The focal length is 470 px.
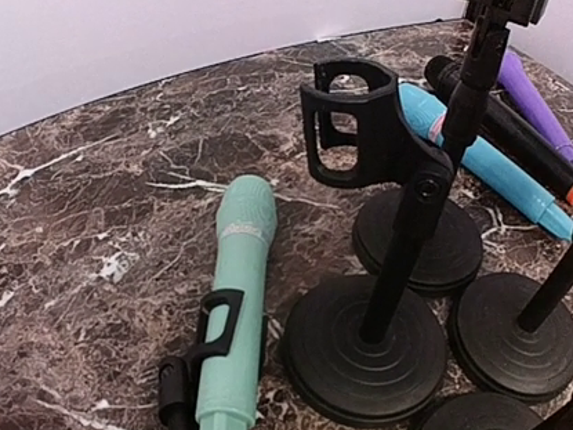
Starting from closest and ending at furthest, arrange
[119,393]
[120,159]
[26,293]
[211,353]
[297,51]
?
[211,353]
[119,393]
[26,293]
[120,159]
[297,51]

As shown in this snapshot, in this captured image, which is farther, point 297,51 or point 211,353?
point 297,51

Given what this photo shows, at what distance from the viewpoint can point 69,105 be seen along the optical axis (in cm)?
52.1

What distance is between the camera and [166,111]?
1.621 ft

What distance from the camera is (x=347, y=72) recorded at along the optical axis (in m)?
0.19

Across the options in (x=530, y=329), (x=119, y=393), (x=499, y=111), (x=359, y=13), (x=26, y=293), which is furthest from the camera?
(x=359, y=13)

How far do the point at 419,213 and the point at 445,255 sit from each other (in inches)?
6.56

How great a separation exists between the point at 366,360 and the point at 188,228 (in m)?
0.18

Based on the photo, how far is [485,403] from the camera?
26.6 centimetres

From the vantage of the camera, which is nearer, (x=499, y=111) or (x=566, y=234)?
(x=566, y=234)

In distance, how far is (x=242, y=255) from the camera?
0.30m

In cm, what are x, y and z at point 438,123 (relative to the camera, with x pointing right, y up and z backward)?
(15.0, 9.2, -44.9)

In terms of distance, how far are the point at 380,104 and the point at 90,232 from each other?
0.28 meters

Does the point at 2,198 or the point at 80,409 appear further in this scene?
the point at 2,198

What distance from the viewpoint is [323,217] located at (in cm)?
39.4

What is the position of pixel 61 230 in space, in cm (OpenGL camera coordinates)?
(-18.9, -1.0, -36.8)

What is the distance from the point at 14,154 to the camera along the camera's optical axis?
43.6cm

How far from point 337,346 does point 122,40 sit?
42.8 centimetres

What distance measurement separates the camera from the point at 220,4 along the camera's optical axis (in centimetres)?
55.4

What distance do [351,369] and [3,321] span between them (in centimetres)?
25.3

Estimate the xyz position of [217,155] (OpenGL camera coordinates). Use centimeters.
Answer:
(-6.5, 5.6, -44.3)

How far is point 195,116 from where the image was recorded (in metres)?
0.49

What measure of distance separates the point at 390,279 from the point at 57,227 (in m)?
0.28
